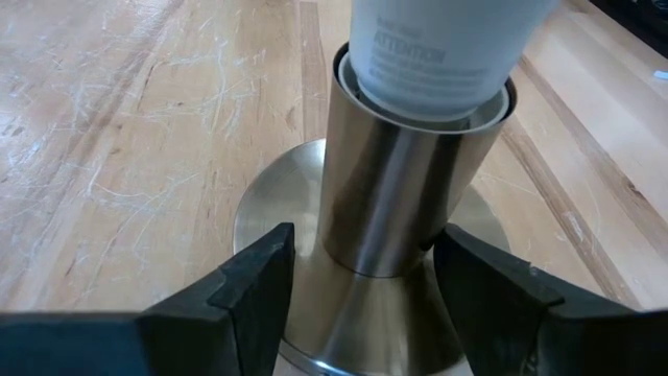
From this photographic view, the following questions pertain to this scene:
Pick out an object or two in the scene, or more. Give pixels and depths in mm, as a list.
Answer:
- steel socket tube [402, 183]: 77 mm

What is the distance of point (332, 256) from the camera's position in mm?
113

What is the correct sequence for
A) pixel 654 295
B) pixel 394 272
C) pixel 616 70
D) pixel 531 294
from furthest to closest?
1. pixel 616 70
2. pixel 654 295
3. pixel 394 272
4. pixel 531 294

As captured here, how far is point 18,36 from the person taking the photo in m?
0.19

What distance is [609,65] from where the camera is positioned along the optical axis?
0.915 ft

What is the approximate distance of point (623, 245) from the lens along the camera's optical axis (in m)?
0.16

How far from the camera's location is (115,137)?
149 millimetres

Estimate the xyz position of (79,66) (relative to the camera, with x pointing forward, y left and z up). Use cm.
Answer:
(17.7, 13.2, 6.4)

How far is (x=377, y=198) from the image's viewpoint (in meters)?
0.08

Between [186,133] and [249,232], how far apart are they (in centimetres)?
6.4

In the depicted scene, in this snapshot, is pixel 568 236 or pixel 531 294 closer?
pixel 531 294

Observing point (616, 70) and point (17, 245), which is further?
point (616, 70)

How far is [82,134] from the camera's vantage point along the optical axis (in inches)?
5.81

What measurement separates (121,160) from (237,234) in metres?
0.06

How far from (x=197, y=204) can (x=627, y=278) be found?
18.8 cm

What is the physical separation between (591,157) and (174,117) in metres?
0.23

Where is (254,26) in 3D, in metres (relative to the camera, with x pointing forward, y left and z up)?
(0.223, 0.051, 0.107)

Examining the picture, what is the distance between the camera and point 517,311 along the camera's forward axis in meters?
0.07
